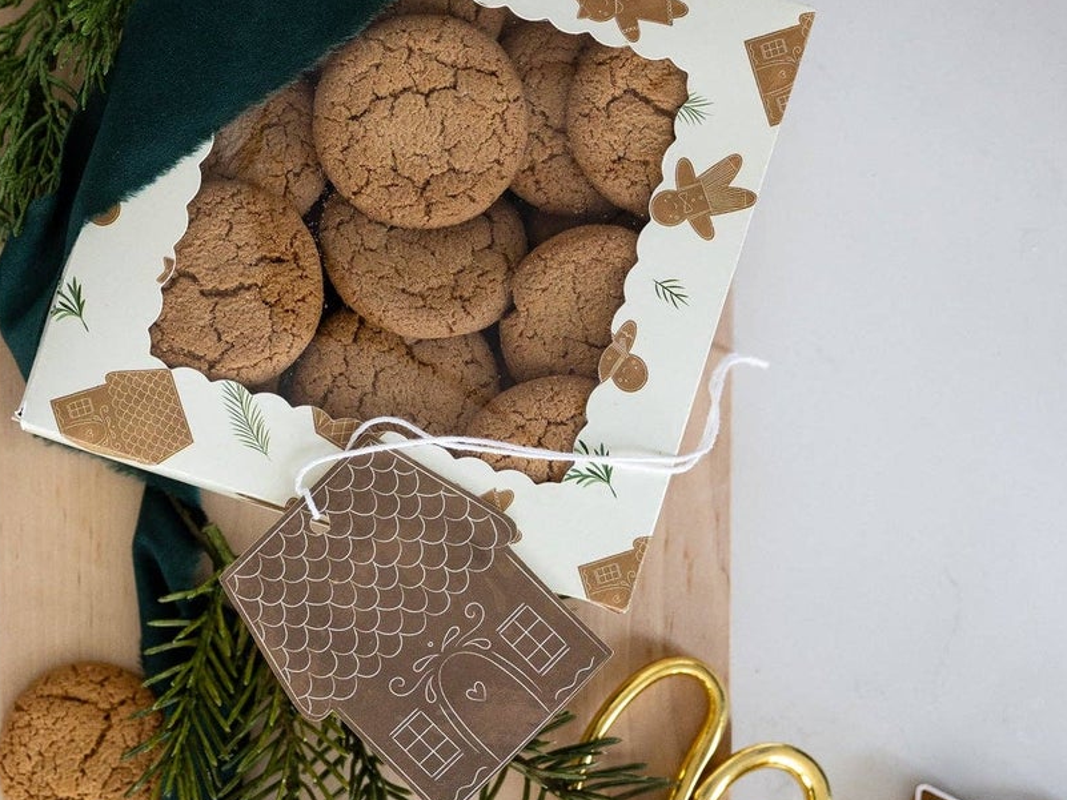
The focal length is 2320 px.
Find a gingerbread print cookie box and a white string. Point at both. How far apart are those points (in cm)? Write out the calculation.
Gingerbread print cookie box: at (293, 344), depth ≈ 63.1 cm
White string: at (541, 451), depth ≈ 63.0 cm
Offset across the image ≈ 7.4 cm
Depth offset = 63.1 - 63.0 = 0.1 cm
Distance = sqrt(offset across the image^2 + depth offset^2) = sqrt(7.4^2 + 0.1^2) = 7.4 cm
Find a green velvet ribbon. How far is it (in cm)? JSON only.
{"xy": [133, 137], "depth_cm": 63.4}
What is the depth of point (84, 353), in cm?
63.3
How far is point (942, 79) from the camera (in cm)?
79.9
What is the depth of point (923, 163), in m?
0.80
